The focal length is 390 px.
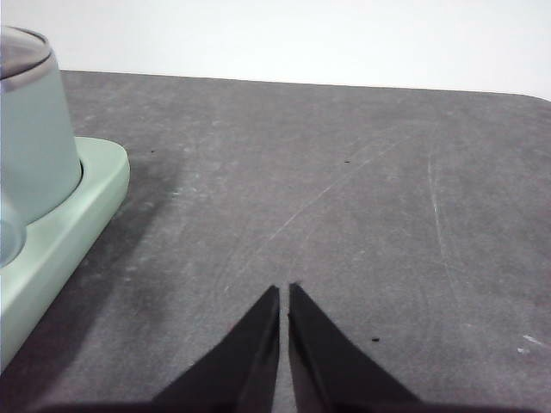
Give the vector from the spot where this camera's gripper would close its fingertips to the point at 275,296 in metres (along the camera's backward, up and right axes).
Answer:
(0.009, 0.003, -0.003)

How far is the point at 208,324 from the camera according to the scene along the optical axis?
252mm

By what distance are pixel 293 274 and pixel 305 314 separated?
0.642ft

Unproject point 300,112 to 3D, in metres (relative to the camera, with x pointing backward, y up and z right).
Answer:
(-0.573, 0.138, 0.027)

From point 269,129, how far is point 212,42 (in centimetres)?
24.3

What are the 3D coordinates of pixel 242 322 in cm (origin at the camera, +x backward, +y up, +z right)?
(-9.6, -2.9, -1.0)

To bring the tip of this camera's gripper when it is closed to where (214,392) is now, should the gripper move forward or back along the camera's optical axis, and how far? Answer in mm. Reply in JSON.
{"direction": "back", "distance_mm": 54}

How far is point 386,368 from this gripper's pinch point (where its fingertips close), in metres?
0.142

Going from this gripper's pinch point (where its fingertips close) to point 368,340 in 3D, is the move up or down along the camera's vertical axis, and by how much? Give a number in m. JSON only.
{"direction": "down", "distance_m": 0.056}

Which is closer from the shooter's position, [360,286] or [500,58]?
[360,286]

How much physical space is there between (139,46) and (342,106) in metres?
0.361

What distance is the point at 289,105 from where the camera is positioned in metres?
0.596

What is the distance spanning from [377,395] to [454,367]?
0.199m

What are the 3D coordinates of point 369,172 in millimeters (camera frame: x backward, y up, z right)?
(-430, 36, 97)

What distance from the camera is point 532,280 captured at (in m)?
0.300

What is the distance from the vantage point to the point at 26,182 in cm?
23.2

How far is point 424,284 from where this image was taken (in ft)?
0.955

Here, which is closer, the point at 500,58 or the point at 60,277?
the point at 60,277

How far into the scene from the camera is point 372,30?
2.049 ft

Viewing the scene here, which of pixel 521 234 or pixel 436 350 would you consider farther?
pixel 521 234

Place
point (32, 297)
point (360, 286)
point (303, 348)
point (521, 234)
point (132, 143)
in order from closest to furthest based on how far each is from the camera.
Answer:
point (303, 348), point (32, 297), point (360, 286), point (521, 234), point (132, 143)

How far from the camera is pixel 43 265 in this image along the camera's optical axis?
0.713 ft

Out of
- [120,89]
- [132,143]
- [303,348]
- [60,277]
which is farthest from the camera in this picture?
[120,89]

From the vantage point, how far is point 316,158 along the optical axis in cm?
45.2

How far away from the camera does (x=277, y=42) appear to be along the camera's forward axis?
64.5 centimetres

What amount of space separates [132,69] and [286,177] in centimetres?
43.8

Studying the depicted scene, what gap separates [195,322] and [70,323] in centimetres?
7.8
